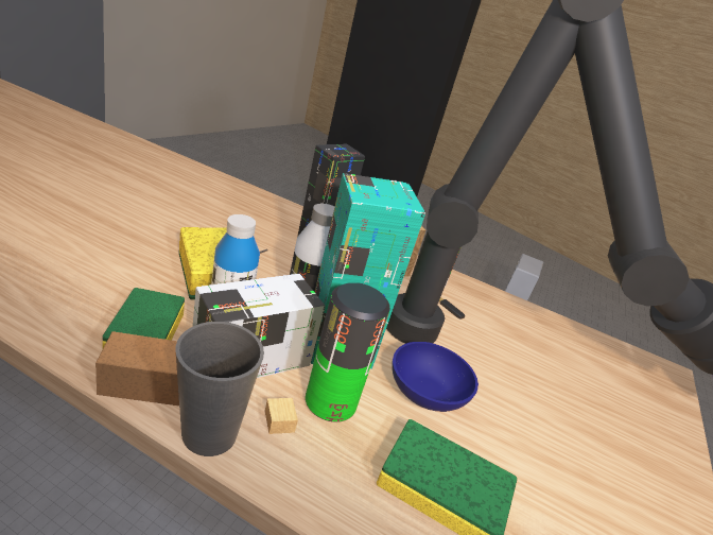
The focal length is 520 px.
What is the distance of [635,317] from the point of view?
257.4cm

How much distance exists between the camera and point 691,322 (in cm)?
53.1

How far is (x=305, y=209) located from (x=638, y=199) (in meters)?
0.351

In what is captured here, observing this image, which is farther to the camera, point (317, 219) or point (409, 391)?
point (317, 219)

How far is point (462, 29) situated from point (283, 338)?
5.708 feet

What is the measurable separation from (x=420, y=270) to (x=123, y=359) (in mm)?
330

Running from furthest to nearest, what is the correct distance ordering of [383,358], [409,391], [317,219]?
[383,358] → [317,219] → [409,391]

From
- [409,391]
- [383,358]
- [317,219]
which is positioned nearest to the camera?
[409,391]

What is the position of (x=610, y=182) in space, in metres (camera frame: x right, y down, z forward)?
(0.230, -0.078, 0.492)

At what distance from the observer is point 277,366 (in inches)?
21.07

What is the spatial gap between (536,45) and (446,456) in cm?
37.6

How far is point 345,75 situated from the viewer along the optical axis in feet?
7.066

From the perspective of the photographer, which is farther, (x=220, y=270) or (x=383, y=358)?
(x=383, y=358)

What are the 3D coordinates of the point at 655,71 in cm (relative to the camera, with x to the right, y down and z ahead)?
(137.2, -90.3, 250.8)

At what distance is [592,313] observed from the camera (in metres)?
2.511

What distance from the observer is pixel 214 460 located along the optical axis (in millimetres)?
437

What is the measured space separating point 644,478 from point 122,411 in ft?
1.691

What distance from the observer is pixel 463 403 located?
1.736 ft

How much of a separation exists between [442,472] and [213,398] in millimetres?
209

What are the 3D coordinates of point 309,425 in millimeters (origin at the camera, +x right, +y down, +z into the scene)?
(-46, 150, 495)

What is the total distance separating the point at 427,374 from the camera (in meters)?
0.594

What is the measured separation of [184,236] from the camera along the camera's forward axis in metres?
0.648

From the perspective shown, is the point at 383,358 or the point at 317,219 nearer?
the point at 317,219
